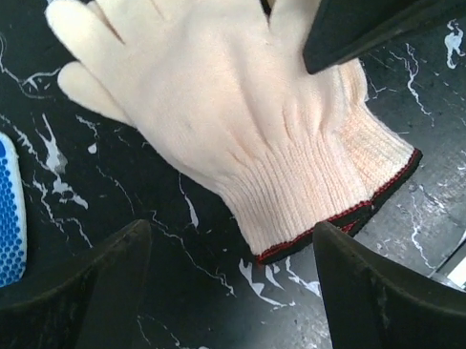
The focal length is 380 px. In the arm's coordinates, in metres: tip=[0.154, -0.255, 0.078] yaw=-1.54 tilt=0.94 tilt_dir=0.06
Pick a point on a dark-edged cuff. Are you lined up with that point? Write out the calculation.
Dark-edged cuff: at (303, 195)
Spot straight below the gripper: (237, 224)
Error right in the image ≈ 0.035 m
Error up in the image ≈ 0.016 m
Image right, in the arm's axes = (cos(yaw), sin(yaw)) = (cos(-1.54), sin(-1.54)) = (0.031, -1.000)
Image up, in the arm's axes = (-sin(yaw), cos(yaw)) = (1.000, 0.031)
Move = error right * image right + error up * image up = 0.035 * (0.031, -1.000) + 0.016 * (1.000, 0.031) = (0.017, -0.035) m
New position = tip + move = (0.154, -0.255) + (0.017, -0.035) = (0.171, -0.290) m
Distance to move = sqrt(0.017^2 + (-0.035)^2) = 0.039 m
Lined up (within 0.02 m)? 0.039 >= 0.02, so no
